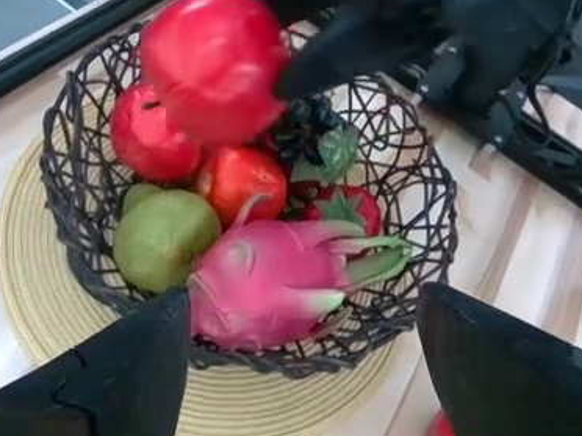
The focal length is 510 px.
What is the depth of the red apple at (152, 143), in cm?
38.6
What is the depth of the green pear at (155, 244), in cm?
36.2
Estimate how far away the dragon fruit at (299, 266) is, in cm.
34.3
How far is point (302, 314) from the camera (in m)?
0.319
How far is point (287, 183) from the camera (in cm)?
42.5
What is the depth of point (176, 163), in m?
0.390
